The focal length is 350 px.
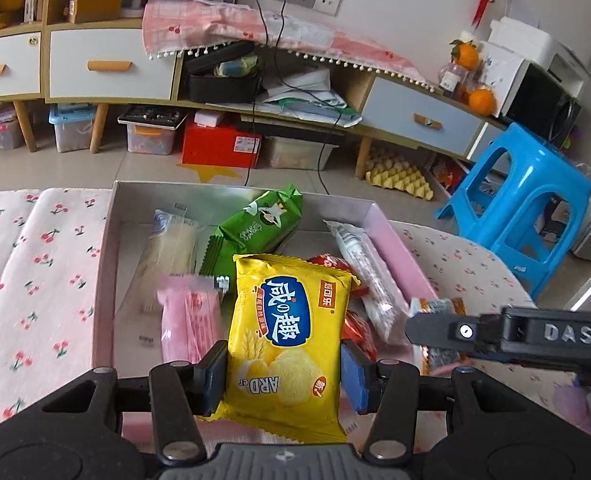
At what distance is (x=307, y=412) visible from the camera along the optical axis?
0.119m

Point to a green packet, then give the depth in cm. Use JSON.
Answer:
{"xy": [260, 230], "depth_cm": 25.3}

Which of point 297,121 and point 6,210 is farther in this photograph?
point 297,121

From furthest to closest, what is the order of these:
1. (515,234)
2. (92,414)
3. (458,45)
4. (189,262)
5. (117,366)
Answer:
(458,45) → (515,234) → (189,262) → (117,366) → (92,414)

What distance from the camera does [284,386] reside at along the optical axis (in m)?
0.122

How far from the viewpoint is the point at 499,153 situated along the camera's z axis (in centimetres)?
97.5

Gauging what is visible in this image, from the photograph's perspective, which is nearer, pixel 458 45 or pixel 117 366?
pixel 117 366

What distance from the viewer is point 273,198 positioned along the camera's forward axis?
0.282 meters

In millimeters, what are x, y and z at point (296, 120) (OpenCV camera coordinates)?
(4, -341, 961)

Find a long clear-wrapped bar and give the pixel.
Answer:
(362,266)

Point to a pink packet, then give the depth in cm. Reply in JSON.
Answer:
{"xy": [187, 323], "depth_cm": 19.3}

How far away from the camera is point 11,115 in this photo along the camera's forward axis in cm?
74.8

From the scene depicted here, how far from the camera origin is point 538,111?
1052mm

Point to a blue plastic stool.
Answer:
(531, 209)

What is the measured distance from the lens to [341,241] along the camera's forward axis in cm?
32.2

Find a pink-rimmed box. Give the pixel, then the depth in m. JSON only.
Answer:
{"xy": [398, 257], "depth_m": 0.315}

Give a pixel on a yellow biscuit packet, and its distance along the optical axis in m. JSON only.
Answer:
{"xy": [286, 323], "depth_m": 0.135}

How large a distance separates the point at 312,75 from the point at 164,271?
888mm

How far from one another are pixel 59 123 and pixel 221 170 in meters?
0.527

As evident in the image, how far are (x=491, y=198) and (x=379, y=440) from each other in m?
1.288

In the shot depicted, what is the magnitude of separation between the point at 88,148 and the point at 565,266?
211.8 centimetres

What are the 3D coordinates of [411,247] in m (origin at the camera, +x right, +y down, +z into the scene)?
(0.136, 0.007, 0.395)

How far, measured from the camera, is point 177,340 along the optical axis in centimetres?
18.4
